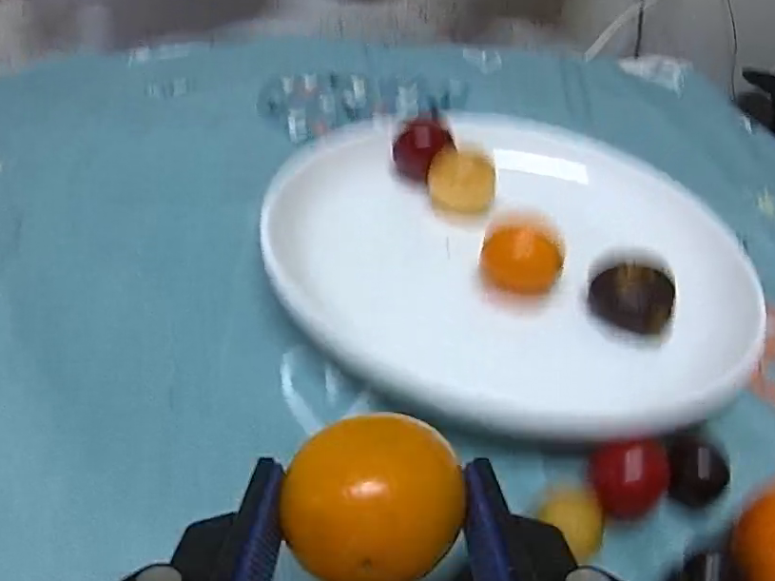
Operator: If a depth map placed the dark wrinkled fruit at 632,297 at the distance where the smooth orange fruit at 373,493 really is, would the mapped distance for the dark wrinkled fruit at 632,297 be too high or too low?
Robot: too low
Operator: If you stood where the camera is, facing the same way, which way, left or right, would you turn your head to look straight at the small orange fruit at 521,253?
Robot: right
Operator: With the gripper at the image centre, which of its sides is more likely to bump the dark wrinkled fruit at 632,297, left or right?
Robot: right
Operator: With two side-by-side cameras at this spot, which would have the smaller pixel offset between views: the red fruit at 627,473 or the small orange fruit at 521,253?
Robot: the small orange fruit
Operator: Suppose the robot picks up the smooth orange fruit at 373,493, then the small orange fruit at 521,253. Which way does its hand move between the picks, right or left?
Robot: right
Operator: A laser rangefinder at the camera fires one pulse that strikes both the smooth orange fruit at 373,493 and the red fruit at 627,473. Does the reflection off the smooth orange fruit at 373,493 come back later?
Robot: no
